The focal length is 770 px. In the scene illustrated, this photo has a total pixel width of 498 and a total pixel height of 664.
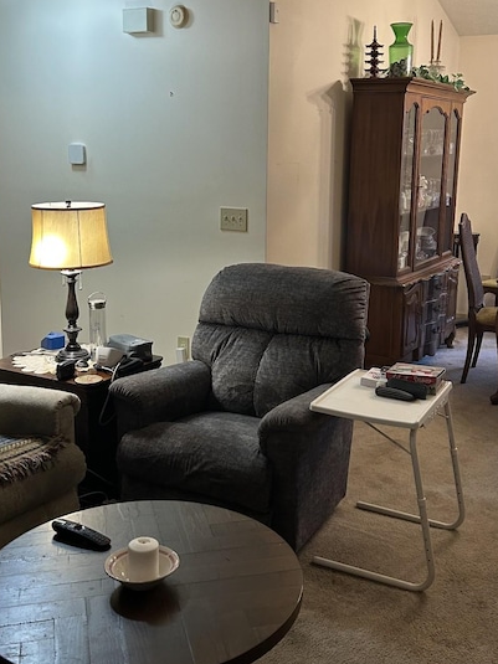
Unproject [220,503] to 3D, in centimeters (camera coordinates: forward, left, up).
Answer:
(270, 10, -58)

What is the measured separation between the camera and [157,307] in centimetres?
414

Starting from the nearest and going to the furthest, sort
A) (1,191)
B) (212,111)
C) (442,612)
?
(442,612), (212,111), (1,191)

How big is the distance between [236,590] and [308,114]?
284 centimetres

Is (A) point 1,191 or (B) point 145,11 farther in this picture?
(A) point 1,191

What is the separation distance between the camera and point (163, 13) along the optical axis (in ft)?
12.4

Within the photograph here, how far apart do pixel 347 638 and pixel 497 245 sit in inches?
181

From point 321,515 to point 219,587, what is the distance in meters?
1.15

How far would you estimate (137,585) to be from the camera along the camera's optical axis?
174cm

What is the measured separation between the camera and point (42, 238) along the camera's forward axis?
3.01 meters

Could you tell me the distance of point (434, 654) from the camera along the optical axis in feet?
7.43

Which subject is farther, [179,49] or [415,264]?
[415,264]

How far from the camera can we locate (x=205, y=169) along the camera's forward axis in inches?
150

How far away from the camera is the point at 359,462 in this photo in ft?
11.7

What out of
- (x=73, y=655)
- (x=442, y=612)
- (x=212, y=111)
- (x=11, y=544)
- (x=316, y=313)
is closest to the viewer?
(x=73, y=655)

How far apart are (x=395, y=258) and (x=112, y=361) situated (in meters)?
2.07

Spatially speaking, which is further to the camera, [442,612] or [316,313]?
[316,313]

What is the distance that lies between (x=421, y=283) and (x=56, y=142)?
235cm

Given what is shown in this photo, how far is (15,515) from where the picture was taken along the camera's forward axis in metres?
2.56

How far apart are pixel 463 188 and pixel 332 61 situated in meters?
2.54

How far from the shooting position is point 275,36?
355 centimetres

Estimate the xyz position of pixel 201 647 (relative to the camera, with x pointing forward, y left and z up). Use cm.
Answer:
(160, 9, -63)

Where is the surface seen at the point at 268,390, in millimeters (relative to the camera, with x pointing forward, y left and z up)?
(2992, -78, -222)
